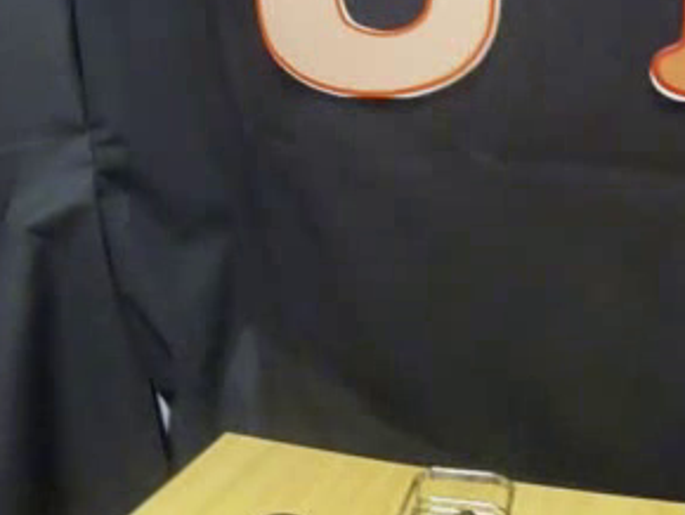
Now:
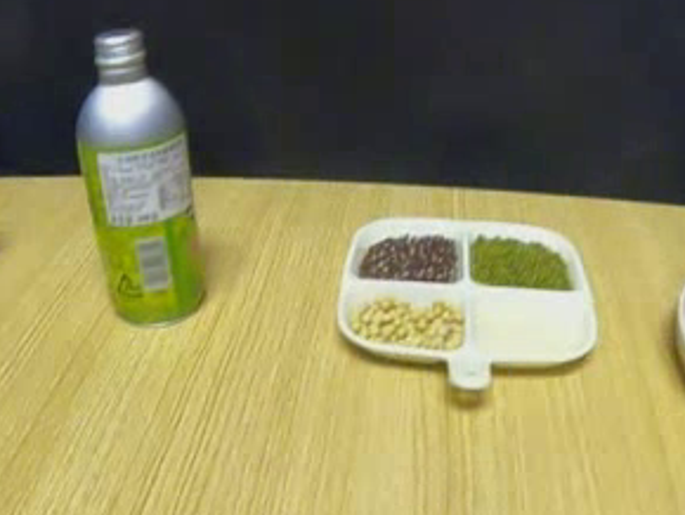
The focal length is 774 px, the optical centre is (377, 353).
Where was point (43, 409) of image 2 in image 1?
out of view
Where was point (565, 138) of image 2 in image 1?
out of view
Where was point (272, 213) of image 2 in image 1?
out of view
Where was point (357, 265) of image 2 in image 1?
out of view
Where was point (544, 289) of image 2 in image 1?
out of view
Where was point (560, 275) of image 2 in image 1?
out of view
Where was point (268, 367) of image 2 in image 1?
out of view
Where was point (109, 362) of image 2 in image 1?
out of view
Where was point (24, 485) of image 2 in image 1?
out of view
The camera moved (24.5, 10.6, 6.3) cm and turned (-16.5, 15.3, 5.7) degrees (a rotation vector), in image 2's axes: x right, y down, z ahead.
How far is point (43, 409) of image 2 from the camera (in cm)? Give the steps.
Match in image 1: out of view, so can't triangulate
Estimated depth ≈ 40.3 cm
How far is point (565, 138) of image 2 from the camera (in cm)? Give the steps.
Match in image 1: out of view, so can't triangulate
Estimated depth ≈ 65.8 cm
